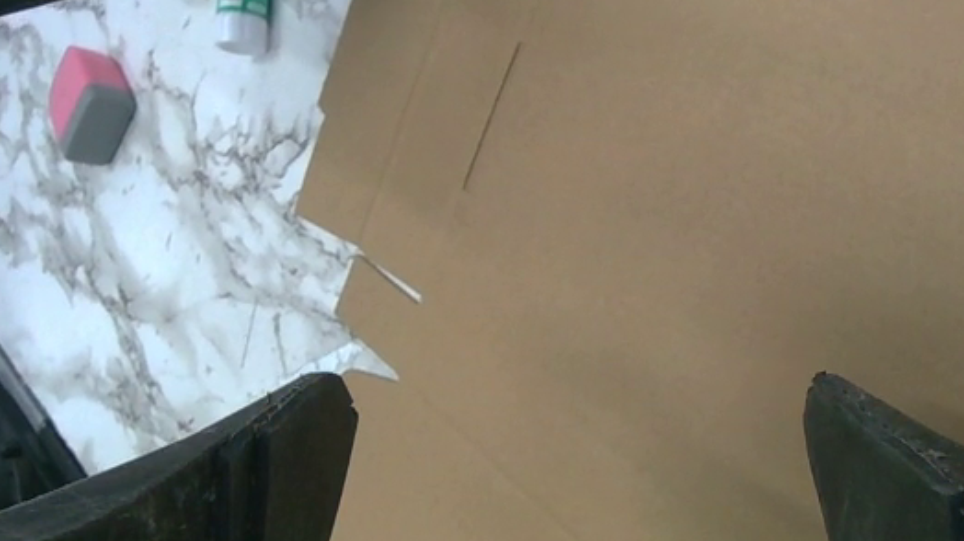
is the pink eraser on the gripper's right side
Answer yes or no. No
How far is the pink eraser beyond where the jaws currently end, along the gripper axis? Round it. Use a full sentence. The forward offset of the pink eraser from the gripper's fingertips along the approach axis is 0.24 m.
